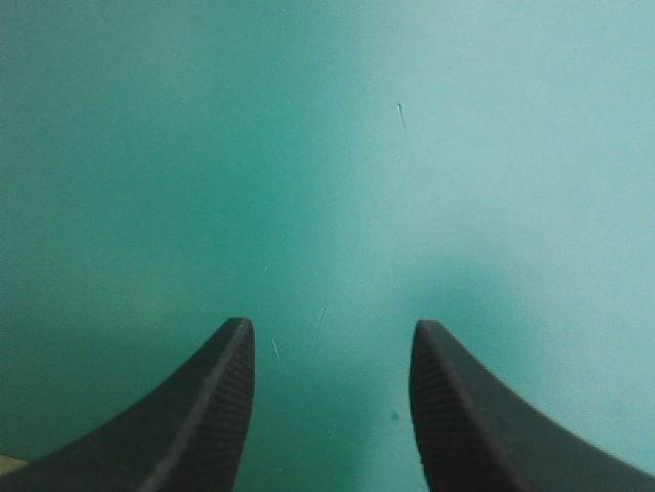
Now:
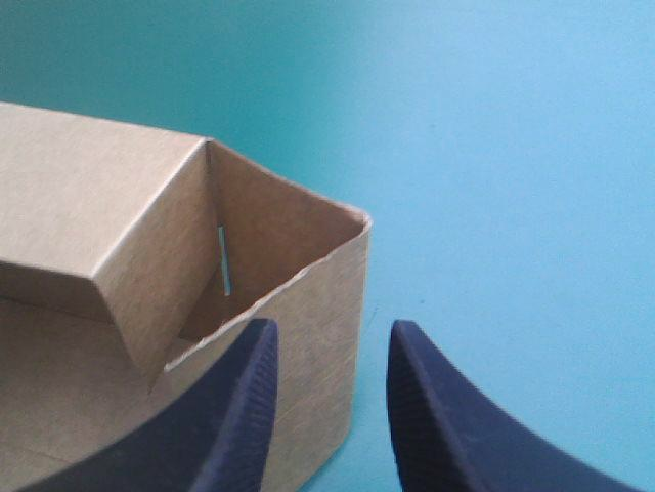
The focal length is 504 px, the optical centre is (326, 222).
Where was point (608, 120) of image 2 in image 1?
out of view
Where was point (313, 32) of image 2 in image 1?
out of view
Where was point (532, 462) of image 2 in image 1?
on the gripper
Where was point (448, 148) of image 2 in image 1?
[420, 159]
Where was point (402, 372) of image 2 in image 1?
on the gripper
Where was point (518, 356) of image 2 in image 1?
out of view
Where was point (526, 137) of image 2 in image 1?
[548, 124]
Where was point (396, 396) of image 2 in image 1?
on the gripper
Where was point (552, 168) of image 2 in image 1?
[590, 182]
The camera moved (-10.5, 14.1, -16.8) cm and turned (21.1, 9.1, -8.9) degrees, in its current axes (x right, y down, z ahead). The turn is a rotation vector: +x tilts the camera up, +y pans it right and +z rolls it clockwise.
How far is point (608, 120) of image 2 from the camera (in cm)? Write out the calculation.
In image 1: out of view, so can't triangulate
Depth by eye ~ 45.2 cm
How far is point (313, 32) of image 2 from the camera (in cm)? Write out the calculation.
In image 1: out of view, so can't triangulate
Depth by eye ~ 54.0 cm
